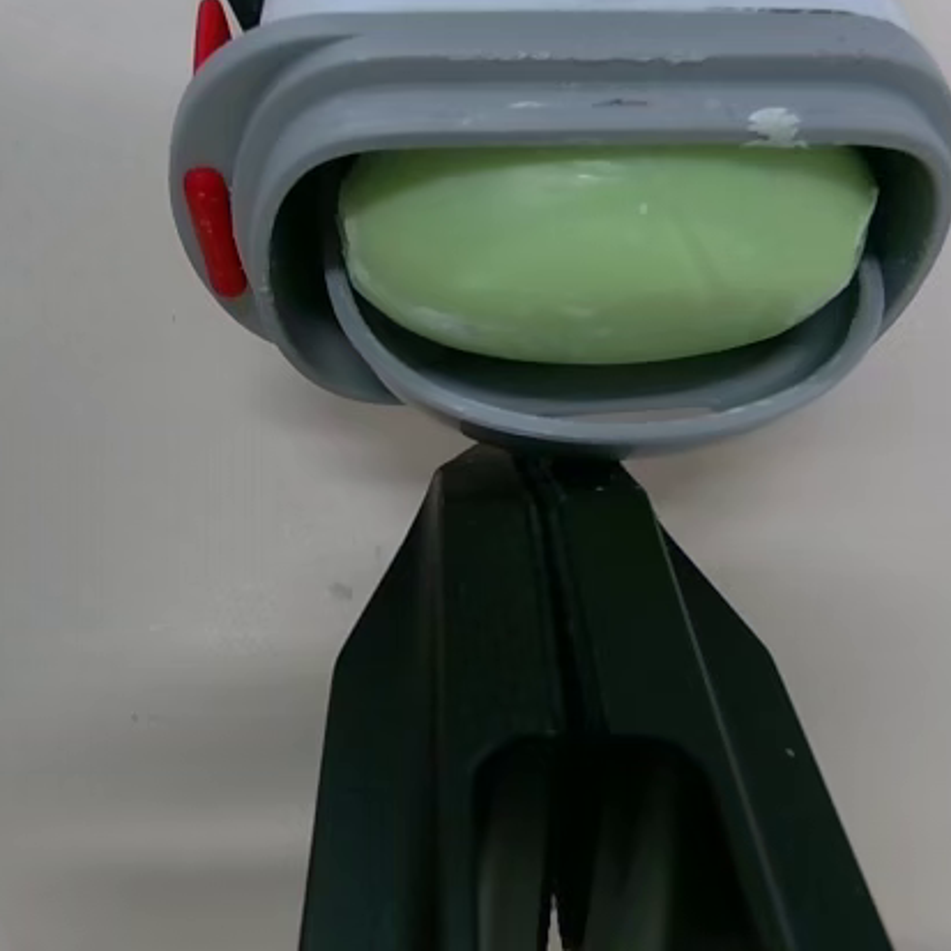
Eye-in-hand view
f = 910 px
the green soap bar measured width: 0.017m
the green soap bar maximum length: 0.043m
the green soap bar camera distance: 0.072m
